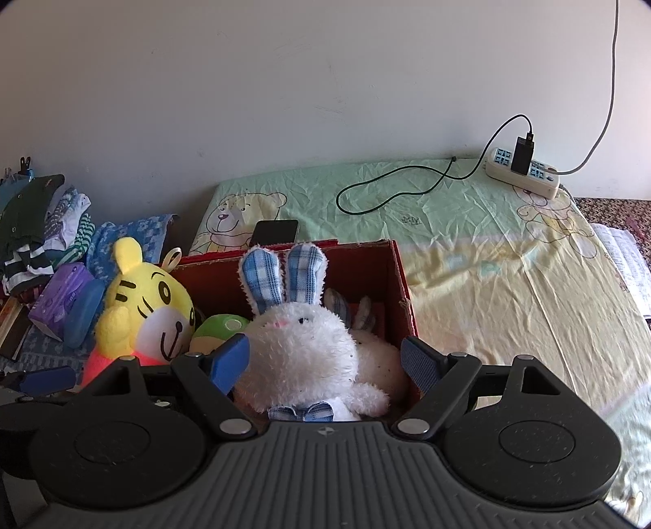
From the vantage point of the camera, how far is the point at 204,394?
2.67 inches

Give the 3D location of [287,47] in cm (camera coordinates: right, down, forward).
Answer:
(-7.2, -38.5, 43.8)

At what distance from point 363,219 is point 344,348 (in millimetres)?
350

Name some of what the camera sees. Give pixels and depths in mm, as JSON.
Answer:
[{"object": "power strip", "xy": [523, 173], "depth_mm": 493}, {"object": "rabbit", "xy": [301, 350], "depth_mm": 161}, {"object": "tiger", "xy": [147, 309], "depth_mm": 216}, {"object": "black phone", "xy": [275, 232], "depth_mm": 481}, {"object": "bear-print sheet", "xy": [488, 261], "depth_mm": 407}]

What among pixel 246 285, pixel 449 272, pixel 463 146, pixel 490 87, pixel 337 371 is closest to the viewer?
pixel 337 371

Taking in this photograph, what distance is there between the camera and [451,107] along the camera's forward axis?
0.53m

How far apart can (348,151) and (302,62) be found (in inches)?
8.43

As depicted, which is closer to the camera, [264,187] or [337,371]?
[337,371]

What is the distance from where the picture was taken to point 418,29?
40.9cm

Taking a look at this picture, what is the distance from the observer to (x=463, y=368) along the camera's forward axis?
3.21 inches

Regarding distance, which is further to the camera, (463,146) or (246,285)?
(463,146)

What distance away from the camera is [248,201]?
569 millimetres

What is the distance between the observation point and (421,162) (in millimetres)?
603

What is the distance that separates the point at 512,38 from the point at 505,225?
393 millimetres

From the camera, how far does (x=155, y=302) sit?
22.6 cm

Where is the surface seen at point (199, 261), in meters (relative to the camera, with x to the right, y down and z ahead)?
(-0.128, -0.003, 0.286)

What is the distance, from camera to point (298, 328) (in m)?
0.17

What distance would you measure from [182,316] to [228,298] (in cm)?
7.0
